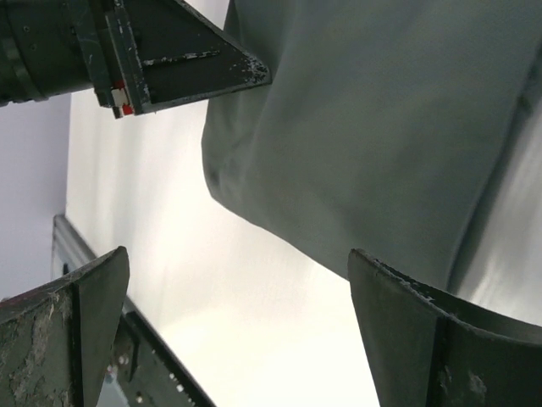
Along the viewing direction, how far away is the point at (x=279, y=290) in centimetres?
27.8 cm
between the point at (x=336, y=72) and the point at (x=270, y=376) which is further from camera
the point at (x=270, y=376)
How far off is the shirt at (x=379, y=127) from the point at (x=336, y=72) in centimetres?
4.4 cm
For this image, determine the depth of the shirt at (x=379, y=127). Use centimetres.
19.7 cm
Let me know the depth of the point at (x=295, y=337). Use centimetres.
26.9 cm
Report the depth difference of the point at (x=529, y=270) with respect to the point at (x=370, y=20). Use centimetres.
-3.3 cm
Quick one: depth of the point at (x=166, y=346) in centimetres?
41.6 cm
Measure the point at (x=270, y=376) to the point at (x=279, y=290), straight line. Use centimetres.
7.3 cm
